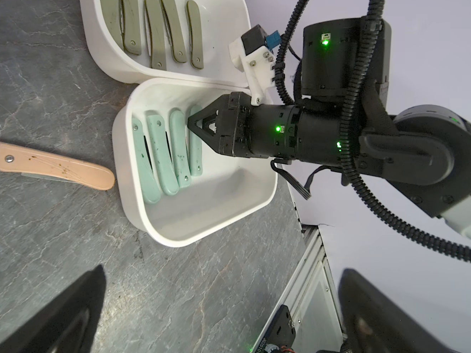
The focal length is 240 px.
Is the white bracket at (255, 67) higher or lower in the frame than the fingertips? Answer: higher
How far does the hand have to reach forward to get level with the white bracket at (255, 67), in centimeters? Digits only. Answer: 18.9
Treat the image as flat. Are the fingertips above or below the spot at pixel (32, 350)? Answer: above
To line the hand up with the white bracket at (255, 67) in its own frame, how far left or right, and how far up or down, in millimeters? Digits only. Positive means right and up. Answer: 42, 47
